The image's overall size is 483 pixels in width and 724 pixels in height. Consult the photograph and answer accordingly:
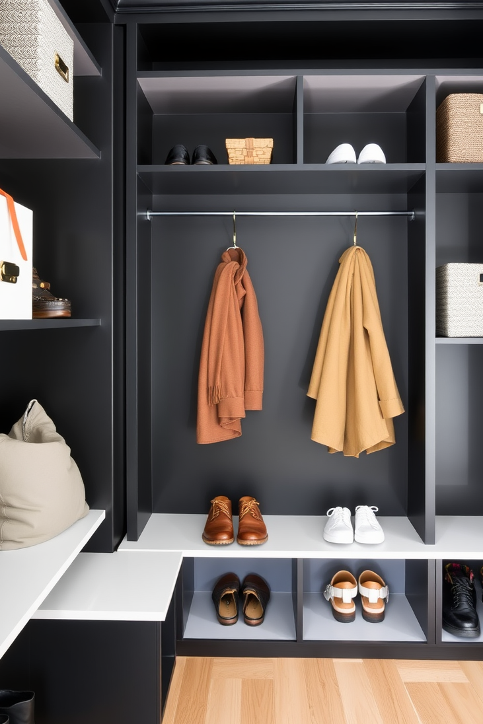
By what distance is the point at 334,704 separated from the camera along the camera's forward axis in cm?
198

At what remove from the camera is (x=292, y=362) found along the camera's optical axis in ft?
8.62

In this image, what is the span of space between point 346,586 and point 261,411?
2.52 ft

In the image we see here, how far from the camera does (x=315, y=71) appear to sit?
7.14ft

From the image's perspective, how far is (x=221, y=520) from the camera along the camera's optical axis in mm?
2298

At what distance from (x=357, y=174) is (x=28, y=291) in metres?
1.28

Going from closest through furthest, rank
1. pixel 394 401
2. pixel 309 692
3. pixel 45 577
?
pixel 45 577 < pixel 309 692 < pixel 394 401

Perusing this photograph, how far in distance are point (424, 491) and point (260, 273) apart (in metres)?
1.08

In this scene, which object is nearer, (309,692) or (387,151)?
(309,692)

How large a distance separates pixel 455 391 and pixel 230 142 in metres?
1.37

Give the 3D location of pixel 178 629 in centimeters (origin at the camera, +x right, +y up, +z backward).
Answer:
(-23, -97, -222)

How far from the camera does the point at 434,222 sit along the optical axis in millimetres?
2244

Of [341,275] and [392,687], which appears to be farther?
[341,275]

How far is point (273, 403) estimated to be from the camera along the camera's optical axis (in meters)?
2.63

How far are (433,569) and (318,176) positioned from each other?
1.47 m

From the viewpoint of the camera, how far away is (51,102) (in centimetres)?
157

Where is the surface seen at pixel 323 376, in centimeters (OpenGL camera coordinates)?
(32, -6, -245)

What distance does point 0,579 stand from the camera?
152cm

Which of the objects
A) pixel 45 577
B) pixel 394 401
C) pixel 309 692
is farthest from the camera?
pixel 394 401

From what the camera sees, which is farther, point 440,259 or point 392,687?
point 440,259

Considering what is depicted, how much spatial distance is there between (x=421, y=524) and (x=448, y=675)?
51 centimetres

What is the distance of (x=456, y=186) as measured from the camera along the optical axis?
8.06 ft

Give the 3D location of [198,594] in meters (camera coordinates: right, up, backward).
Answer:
(-0.18, -0.97, -2.59)
